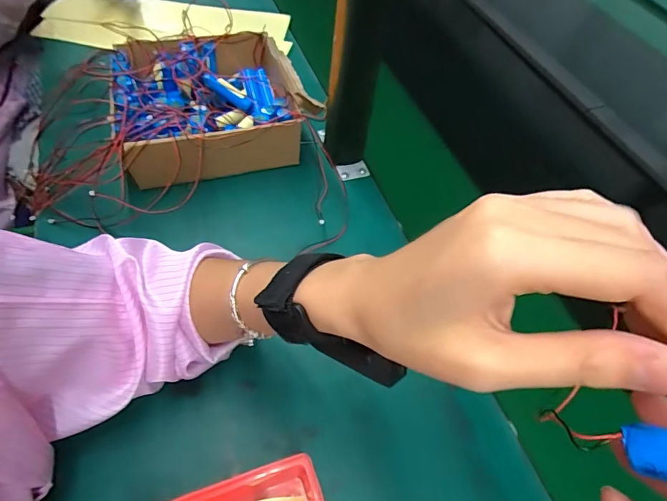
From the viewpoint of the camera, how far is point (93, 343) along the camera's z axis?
27.7cm

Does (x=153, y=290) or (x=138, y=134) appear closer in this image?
(x=153, y=290)

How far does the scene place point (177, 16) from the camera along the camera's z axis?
0.764 metres

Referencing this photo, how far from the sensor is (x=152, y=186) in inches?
19.35

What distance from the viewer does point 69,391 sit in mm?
297

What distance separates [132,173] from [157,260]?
0.195 metres

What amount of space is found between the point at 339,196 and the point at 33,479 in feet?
1.356

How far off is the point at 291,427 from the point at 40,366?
0.203 meters

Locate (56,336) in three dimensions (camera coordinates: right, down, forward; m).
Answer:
(-0.166, 0.051, 0.254)

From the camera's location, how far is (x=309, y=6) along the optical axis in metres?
1.009

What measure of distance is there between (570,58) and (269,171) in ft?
5.874

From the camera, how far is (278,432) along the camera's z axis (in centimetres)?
37.3

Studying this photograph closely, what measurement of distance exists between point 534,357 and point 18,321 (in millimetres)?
258

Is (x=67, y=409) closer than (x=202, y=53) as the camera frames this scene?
Yes

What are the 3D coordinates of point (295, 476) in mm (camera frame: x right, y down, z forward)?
(-30, 181, 341)

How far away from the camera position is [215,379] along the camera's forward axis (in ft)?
1.254

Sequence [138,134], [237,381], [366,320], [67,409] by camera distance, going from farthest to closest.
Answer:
1. [138,134]
2. [237,381]
3. [67,409]
4. [366,320]

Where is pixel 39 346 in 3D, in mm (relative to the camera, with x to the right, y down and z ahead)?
(-171, 56, 247)

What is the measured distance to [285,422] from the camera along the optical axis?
0.376m

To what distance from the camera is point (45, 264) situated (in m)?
0.254

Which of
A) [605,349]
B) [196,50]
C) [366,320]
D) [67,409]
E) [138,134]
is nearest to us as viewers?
[605,349]

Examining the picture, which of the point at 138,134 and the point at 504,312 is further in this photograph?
the point at 138,134

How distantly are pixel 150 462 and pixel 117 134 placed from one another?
1.051 feet
